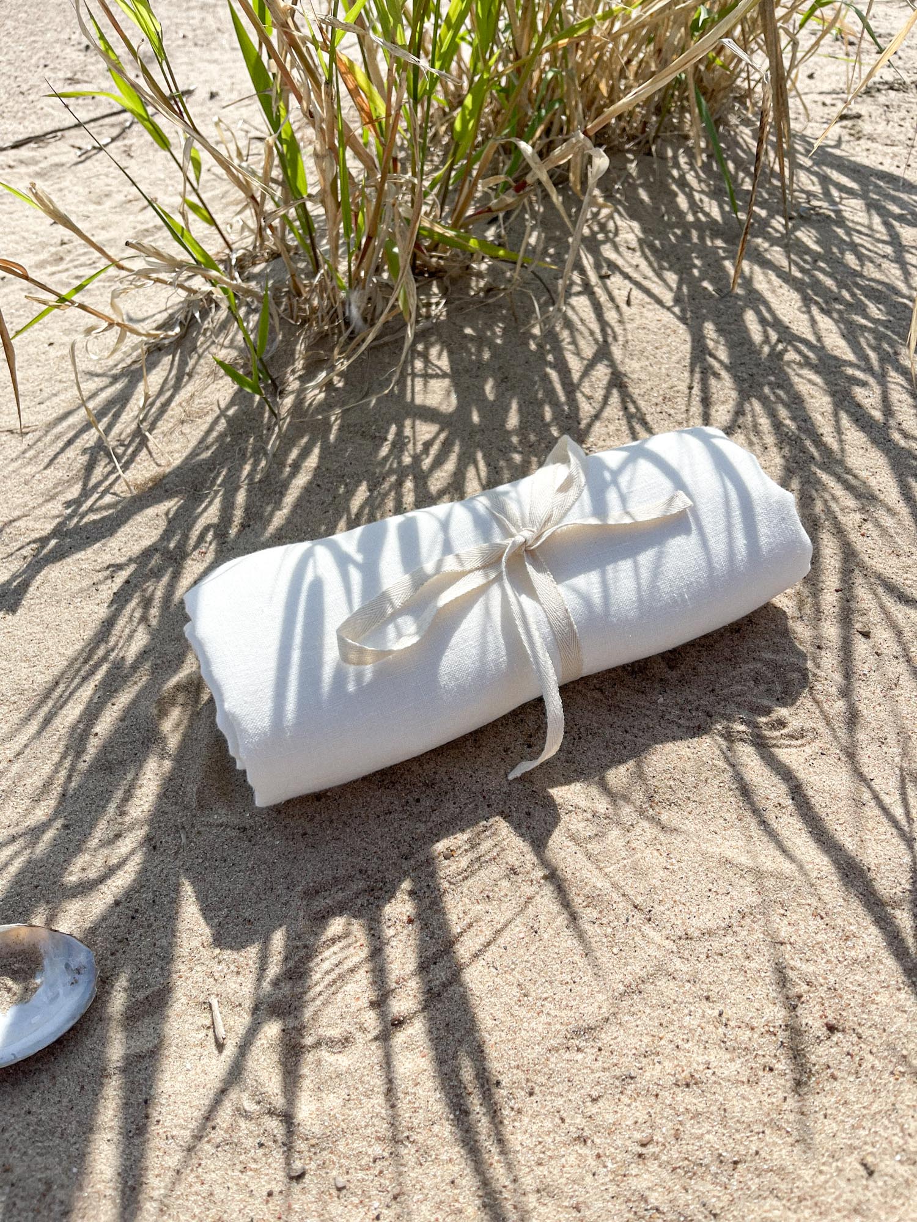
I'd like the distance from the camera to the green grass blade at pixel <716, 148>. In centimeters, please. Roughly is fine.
Approximately 86 cm.
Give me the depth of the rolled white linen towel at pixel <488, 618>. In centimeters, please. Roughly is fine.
Approximately 67 cm.
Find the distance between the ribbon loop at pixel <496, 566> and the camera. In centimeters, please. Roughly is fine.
Approximately 68 cm.
